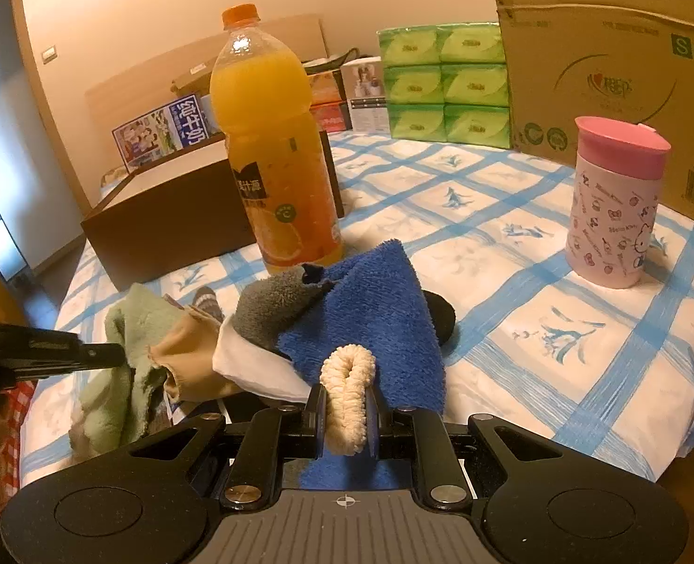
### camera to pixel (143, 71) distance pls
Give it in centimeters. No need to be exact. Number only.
130

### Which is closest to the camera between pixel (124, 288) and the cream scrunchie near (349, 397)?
cream scrunchie near (349, 397)

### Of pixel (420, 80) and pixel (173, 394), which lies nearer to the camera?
pixel (173, 394)

